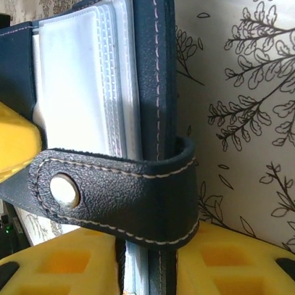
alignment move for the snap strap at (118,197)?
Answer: Left: 0.3 inches, then up: 1.2 inches.
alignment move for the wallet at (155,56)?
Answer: Right: 0.1 inches, then up: 2.2 inches.
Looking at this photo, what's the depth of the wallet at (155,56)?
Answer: 2.8 inches.
